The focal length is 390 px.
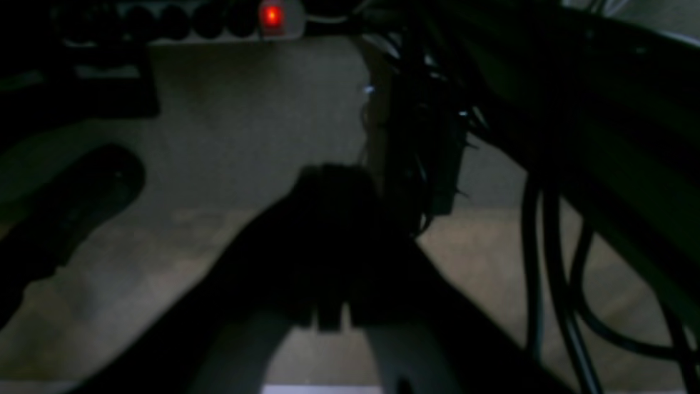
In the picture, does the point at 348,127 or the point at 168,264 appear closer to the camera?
the point at 348,127

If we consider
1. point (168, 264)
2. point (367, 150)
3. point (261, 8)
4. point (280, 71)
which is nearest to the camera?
point (261, 8)

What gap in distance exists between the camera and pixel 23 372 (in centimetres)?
95.4

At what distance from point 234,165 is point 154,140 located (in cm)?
13.9

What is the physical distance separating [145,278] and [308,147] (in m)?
0.47

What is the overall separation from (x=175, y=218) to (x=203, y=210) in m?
0.06

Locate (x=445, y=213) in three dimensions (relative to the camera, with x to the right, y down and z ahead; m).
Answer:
(0.157, 0.027, 0.657)

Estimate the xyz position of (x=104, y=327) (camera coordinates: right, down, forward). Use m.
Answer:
(-0.588, 0.313, 0.873)

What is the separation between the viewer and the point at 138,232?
0.74 meters

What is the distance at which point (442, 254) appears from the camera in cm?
79.3

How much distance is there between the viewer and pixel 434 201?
0.65m

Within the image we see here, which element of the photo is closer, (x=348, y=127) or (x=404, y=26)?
(x=404, y=26)

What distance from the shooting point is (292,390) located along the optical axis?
98.8 cm

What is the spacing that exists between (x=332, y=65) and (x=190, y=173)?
31.5cm

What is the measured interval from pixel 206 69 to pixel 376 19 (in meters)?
0.26

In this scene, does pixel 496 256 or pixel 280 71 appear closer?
pixel 280 71

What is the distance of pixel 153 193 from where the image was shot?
695 millimetres

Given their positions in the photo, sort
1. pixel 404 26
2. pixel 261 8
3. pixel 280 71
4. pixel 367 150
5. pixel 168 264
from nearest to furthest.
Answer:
pixel 261 8 < pixel 404 26 < pixel 280 71 < pixel 367 150 < pixel 168 264

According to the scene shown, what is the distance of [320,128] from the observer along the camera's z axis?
0.65 metres

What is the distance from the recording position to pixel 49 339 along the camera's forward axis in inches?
35.12

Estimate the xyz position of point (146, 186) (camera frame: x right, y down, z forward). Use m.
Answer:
(-0.373, -0.019, 0.687)

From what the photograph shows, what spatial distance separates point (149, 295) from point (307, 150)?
1.659ft

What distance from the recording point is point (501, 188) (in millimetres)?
723
